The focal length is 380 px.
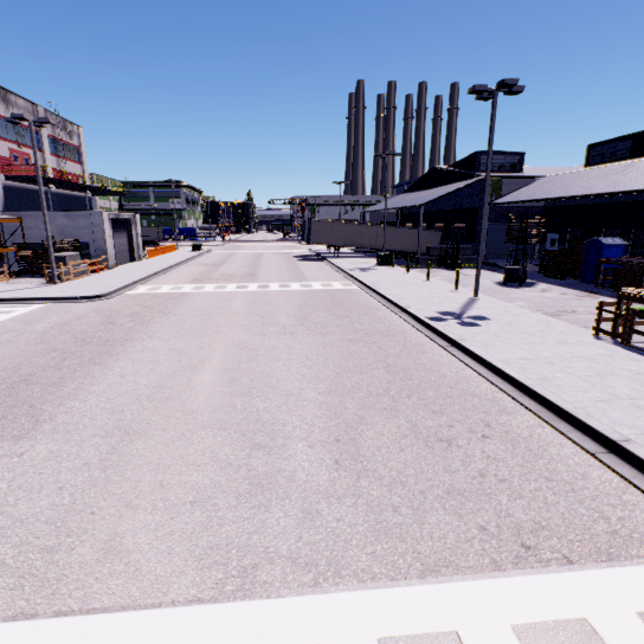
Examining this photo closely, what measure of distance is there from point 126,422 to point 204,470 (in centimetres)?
263

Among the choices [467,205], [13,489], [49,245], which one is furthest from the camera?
[467,205]

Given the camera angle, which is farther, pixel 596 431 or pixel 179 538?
pixel 596 431

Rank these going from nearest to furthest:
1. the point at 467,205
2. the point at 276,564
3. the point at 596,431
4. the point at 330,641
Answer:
the point at 330,641, the point at 276,564, the point at 596,431, the point at 467,205

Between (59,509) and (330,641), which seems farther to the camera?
(59,509)

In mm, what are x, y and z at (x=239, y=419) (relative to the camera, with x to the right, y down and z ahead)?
(-1770, 2069, 8045)

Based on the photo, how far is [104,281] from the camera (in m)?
25.3

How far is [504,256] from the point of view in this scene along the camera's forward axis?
37596 millimetres

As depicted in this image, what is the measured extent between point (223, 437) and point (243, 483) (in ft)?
4.86

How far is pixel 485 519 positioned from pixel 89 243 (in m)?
34.8

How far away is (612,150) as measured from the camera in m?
32.9

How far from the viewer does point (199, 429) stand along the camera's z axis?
301 inches

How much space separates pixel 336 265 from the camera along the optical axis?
34772mm

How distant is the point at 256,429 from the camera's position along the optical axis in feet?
25.2

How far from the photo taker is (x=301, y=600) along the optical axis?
426 centimetres

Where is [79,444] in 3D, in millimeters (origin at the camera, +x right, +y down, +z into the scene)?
(-4601, 2316, 7040)

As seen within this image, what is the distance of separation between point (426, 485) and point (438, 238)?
41.9 meters

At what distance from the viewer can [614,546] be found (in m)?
5.12

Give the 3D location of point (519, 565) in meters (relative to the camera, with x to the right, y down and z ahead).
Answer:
(2.38, 2.95, 4.80)

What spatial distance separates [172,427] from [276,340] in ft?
20.2

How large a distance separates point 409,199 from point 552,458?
4119cm

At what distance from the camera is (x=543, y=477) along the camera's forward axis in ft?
21.1

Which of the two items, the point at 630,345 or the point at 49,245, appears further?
the point at 49,245
